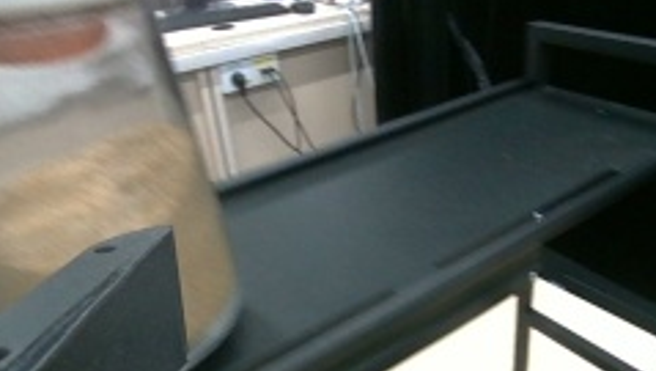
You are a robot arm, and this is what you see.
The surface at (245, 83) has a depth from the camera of 1.70 meters.
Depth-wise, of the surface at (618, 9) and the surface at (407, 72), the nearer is the surface at (618, 9).
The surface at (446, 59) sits 1.44 meters from the camera.
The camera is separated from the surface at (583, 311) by 0.63 meters.
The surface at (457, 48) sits 1.49 meters from the camera.
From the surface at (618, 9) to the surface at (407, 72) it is 0.56 meters.
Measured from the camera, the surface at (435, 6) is 1.35 meters away.
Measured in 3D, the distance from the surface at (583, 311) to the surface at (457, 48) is 0.99 meters.
